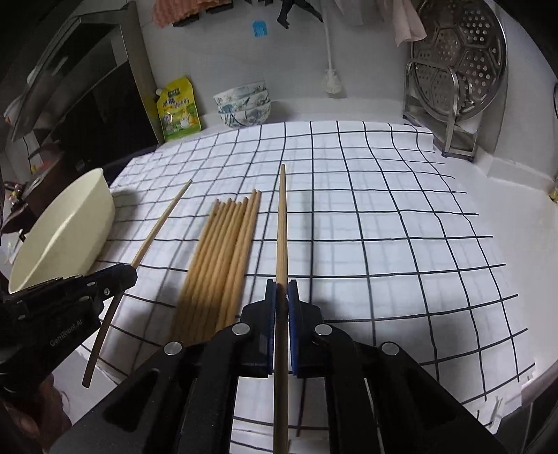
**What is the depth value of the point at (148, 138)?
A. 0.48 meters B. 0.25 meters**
A

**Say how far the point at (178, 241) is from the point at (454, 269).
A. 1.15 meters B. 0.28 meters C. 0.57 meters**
B

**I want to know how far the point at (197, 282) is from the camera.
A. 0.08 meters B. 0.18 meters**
B

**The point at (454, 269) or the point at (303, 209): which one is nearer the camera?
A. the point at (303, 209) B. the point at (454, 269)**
B

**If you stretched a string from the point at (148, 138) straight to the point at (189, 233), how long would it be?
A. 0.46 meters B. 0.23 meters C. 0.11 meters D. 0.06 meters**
A

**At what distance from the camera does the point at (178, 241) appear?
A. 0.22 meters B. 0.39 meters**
A

